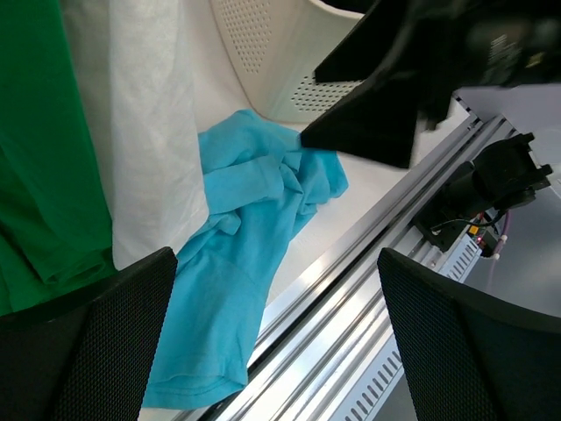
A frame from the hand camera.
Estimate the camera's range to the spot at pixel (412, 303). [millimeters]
114
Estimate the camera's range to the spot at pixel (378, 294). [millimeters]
449
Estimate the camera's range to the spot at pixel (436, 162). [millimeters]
598
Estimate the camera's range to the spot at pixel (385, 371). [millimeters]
411
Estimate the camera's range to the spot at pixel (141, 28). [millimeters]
114
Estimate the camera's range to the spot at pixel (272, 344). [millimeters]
380
